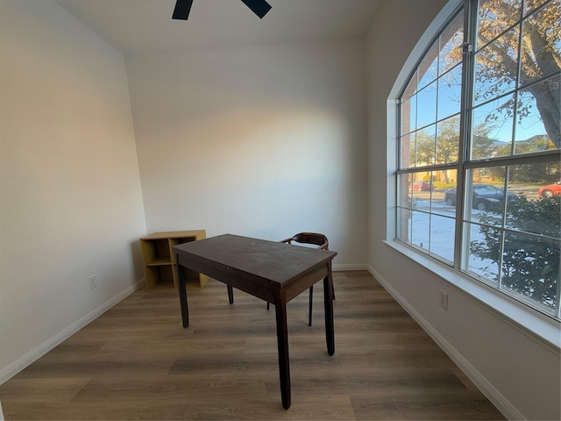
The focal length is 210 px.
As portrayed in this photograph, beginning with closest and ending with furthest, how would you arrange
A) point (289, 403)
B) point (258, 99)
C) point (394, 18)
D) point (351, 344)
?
point (289, 403), point (351, 344), point (394, 18), point (258, 99)

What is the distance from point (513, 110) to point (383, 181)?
1288 mm

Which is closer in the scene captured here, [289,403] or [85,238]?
[289,403]

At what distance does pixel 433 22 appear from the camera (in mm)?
1531

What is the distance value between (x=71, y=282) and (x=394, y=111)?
3.63 meters

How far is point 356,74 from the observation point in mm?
2711

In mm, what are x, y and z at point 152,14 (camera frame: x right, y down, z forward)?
(-1273, -1955, 2139)

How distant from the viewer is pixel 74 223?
6.64 feet

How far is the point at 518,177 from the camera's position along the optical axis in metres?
1.15

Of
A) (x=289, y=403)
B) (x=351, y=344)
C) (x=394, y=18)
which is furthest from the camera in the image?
(x=394, y=18)

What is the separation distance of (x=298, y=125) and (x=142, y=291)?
291 cm

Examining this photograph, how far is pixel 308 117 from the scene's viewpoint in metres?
2.79

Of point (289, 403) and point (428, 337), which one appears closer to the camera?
point (289, 403)

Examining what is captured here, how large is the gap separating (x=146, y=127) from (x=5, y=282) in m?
2.11

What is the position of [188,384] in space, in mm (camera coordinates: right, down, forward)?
(-590, 1121, 1380)

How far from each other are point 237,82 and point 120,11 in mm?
1245

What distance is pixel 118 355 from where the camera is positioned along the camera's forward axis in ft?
5.45

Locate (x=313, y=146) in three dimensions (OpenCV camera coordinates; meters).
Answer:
(0.43, -0.85, 2.83)

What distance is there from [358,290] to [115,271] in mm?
2800

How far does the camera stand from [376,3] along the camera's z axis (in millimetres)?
2125

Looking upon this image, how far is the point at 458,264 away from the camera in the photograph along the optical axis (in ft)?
5.00

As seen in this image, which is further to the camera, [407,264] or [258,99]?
[258,99]

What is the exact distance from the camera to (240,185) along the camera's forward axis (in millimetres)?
2928
